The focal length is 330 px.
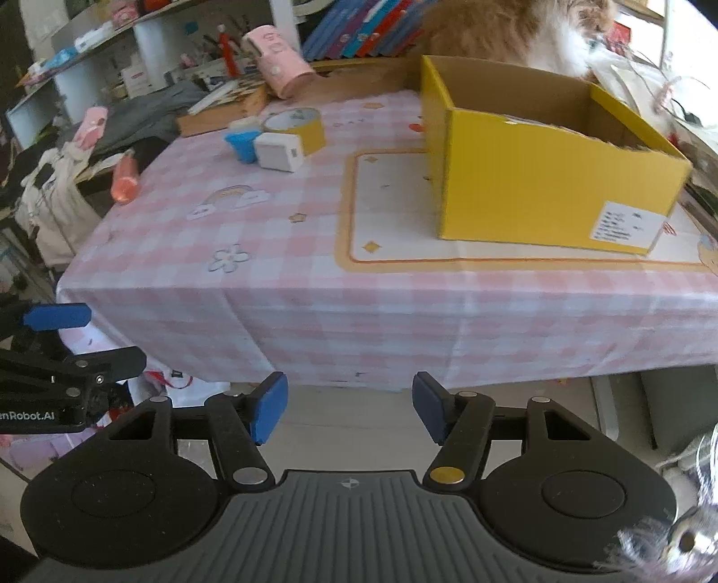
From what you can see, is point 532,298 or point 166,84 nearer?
point 532,298

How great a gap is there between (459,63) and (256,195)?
289mm

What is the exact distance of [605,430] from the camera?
2.447ft

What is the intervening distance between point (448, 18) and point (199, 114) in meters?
0.464

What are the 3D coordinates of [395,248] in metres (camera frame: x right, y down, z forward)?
(0.040, -0.042, 0.275)

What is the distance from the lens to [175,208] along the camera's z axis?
363mm

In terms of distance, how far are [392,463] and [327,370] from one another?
60.8cm

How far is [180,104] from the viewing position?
1.751 ft

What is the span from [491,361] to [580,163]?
0.680 feet

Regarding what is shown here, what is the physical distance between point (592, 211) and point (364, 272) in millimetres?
204

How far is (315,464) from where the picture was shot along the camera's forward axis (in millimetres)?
843

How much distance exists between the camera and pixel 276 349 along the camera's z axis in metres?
0.335

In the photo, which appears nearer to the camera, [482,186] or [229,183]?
[482,186]

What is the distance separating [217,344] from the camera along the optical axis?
1.133 feet

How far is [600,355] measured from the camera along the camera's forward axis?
0.294 m

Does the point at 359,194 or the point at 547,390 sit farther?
the point at 547,390

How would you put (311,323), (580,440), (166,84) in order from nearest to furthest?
(580,440)
(311,323)
(166,84)

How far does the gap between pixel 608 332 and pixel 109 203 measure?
0.862m

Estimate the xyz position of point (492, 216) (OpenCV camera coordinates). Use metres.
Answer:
(0.117, -0.066, 0.246)

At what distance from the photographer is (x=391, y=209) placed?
309 millimetres

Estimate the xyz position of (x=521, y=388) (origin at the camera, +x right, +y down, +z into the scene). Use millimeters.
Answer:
(535, 275, 910)

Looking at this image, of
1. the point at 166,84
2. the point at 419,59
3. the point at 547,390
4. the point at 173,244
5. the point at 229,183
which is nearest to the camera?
the point at 173,244

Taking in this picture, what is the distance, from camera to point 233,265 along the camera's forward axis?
284 mm
